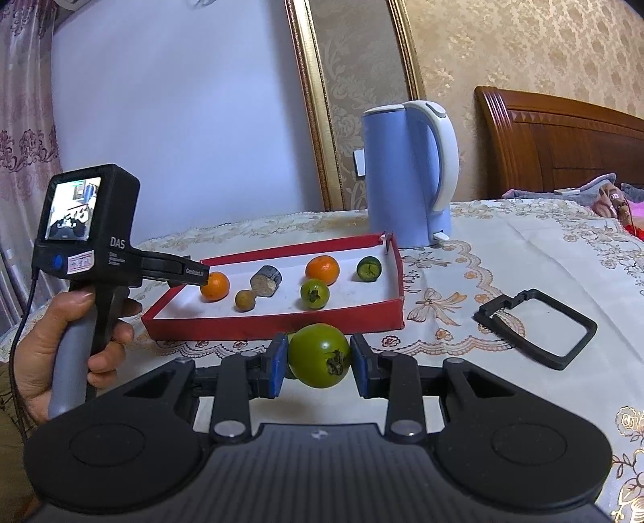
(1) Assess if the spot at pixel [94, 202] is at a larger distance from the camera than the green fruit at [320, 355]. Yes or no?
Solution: Yes.
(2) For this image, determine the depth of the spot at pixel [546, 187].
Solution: ~87.6 cm.
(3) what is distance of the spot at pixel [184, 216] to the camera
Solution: ~114.7 cm.
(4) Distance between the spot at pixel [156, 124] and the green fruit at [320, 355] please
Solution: ~126.6 cm.
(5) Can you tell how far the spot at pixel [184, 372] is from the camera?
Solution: ~7.9 cm.
